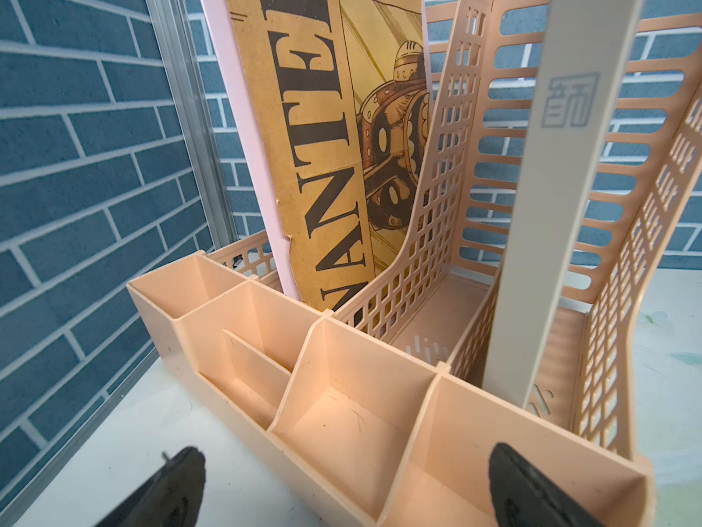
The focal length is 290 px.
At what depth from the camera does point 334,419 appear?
198mm

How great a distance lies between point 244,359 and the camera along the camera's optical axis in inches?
8.88

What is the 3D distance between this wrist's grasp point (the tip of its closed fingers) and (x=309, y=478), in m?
0.080

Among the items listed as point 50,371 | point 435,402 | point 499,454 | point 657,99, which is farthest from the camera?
point 50,371

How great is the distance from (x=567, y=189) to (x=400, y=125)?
212mm

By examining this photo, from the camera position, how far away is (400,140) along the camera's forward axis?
0.933 ft

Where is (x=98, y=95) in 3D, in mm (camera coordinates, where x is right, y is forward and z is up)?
(-255, 301, 159)

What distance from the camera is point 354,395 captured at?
0.671 feet

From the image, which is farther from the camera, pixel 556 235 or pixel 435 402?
pixel 435 402

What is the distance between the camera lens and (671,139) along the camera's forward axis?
0.790 ft

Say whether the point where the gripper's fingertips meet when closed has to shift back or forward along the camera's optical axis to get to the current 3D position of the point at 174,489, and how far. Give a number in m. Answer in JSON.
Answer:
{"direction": "back", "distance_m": 0.020}

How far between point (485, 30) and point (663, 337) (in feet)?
1.095

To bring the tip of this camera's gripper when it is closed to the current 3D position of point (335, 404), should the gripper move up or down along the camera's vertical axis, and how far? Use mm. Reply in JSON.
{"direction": "down", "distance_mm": 40}

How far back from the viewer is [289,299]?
21.1 cm

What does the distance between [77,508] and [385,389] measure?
0.216m

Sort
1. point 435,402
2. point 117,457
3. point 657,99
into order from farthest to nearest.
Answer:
point 657,99 → point 117,457 → point 435,402

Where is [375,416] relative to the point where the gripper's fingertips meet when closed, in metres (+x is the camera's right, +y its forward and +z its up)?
(0.017, 0.104, -0.044)

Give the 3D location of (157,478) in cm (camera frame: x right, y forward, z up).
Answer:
(-5.0, 7.5, -5.2)

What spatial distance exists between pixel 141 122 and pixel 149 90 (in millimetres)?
43

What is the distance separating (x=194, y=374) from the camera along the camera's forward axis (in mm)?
218

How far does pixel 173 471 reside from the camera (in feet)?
0.250

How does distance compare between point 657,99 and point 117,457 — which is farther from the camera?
point 657,99

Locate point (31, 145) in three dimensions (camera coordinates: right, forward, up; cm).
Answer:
(-26.7, 24.6, 9.2)

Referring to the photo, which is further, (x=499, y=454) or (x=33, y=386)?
(x=33, y=386)

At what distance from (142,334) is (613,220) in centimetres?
57.1

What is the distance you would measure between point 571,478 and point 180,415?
26.4 centimetres

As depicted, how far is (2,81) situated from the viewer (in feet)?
0.743
